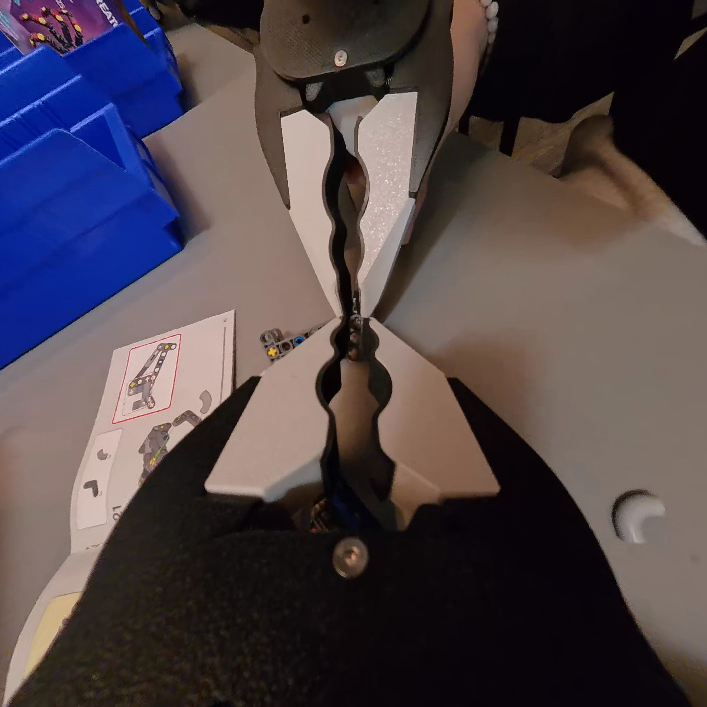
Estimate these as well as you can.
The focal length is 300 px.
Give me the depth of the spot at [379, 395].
about 10.4 cm
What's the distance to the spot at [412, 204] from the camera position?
about 13.5 cm
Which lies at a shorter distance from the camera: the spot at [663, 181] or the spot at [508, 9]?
the spot at [508, 9]
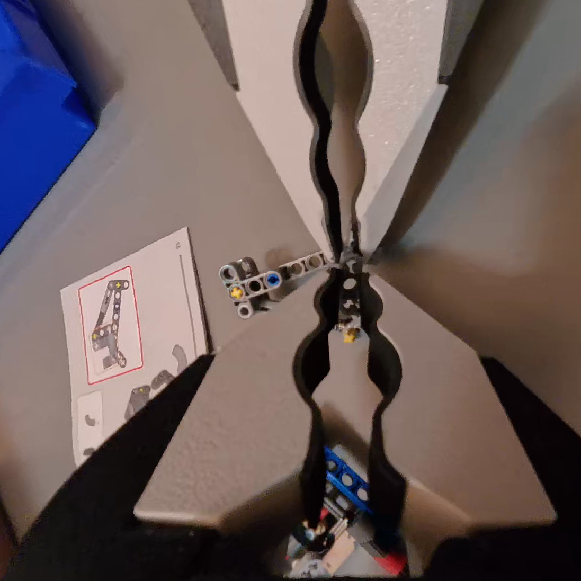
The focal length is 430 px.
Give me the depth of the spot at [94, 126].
about 28.1 cm
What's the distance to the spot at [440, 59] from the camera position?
about 11.6 cm
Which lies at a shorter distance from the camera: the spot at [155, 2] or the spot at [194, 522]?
the spot at [194, 522]
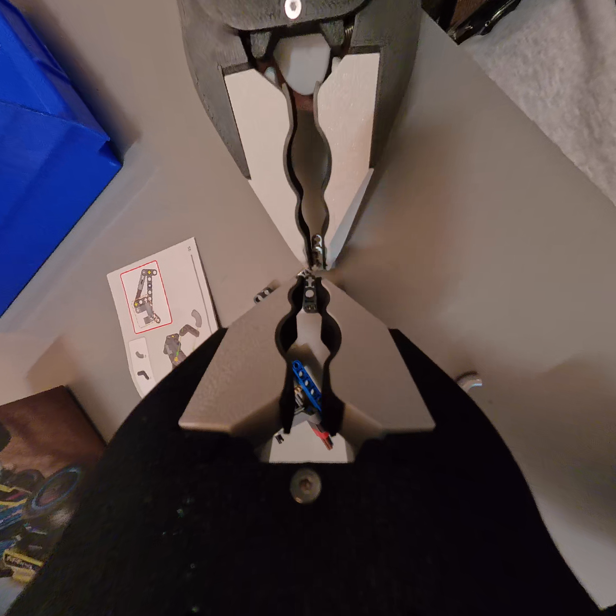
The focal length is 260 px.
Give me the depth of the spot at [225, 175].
about 21.2 cm
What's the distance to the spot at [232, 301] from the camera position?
about 22.0 cm
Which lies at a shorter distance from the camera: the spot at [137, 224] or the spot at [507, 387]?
the spot at [507, 387]
